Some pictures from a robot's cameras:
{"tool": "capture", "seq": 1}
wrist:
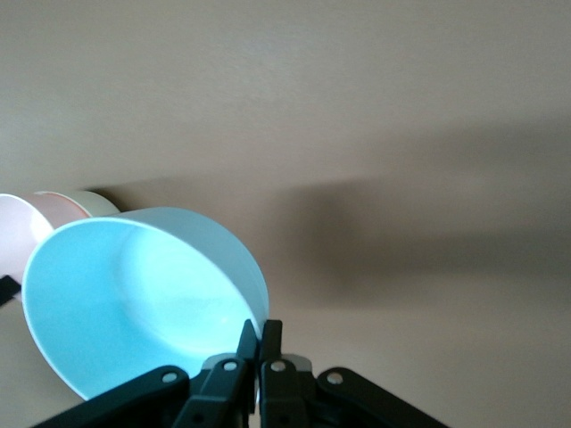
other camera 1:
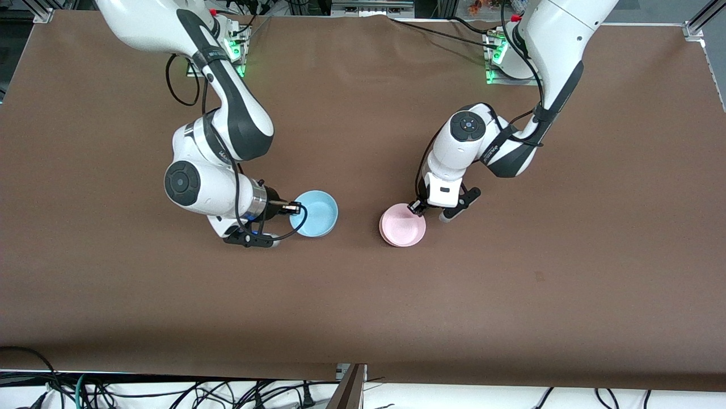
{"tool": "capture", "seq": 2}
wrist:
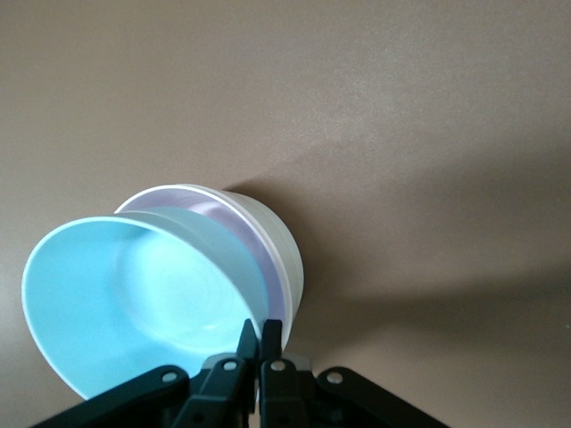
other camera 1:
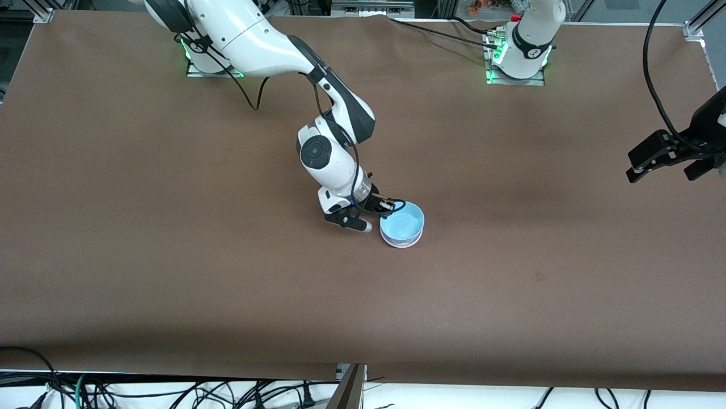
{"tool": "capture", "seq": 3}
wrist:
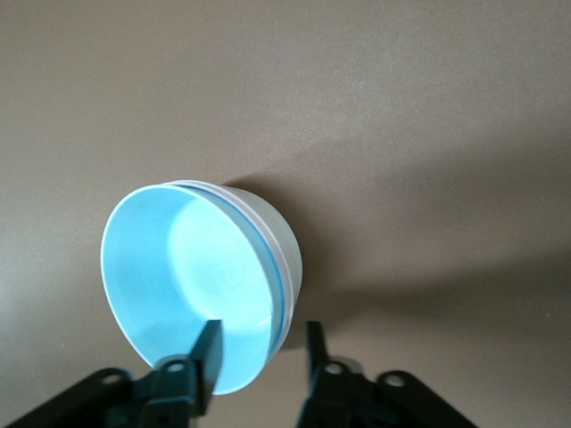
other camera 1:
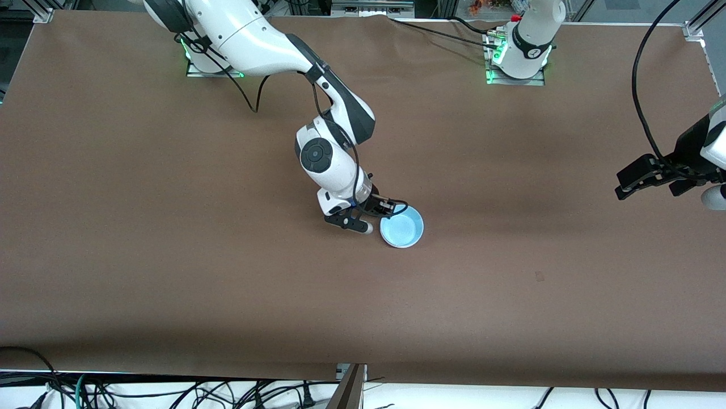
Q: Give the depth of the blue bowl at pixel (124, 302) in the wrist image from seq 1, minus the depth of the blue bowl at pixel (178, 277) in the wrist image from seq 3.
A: -4.5 centimeters
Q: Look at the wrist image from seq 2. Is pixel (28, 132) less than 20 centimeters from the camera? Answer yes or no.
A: No
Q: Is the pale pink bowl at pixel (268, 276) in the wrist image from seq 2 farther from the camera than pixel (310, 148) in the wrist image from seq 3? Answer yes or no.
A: No
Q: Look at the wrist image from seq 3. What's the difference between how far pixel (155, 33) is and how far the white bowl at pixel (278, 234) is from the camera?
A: About 4.4 centimeters
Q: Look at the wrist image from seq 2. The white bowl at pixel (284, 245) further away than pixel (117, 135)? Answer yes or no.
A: No
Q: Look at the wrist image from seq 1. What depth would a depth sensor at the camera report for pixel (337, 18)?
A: About 25.6 centimeters
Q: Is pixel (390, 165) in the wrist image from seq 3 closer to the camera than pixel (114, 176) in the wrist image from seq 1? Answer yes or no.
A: Yes
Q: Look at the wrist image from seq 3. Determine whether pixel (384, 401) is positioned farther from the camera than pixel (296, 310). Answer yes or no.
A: No
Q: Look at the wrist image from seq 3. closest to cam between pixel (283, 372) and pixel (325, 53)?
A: Pixel (325, 53)
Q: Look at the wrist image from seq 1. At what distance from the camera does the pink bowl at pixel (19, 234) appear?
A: About 37.5 centimeters
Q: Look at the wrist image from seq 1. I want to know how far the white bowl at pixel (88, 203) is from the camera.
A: About 35.0 centimeters
